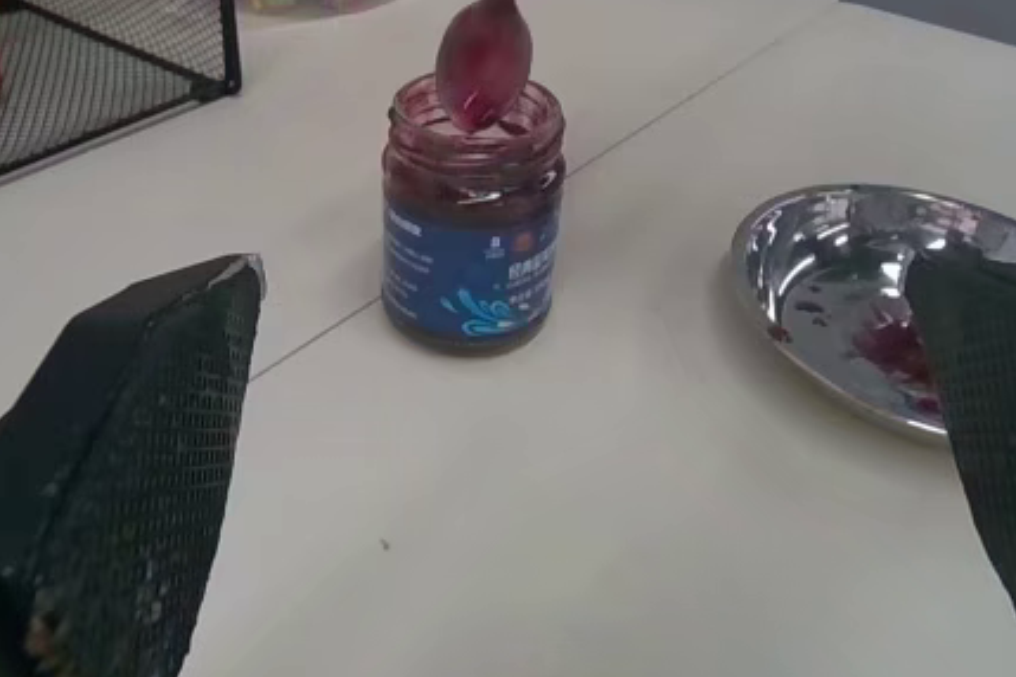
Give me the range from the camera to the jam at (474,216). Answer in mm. 272 millimeters
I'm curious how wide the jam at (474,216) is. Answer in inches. 2 inches
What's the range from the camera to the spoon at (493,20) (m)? 0.27 meters
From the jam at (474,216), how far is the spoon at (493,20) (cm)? 6 centimeters
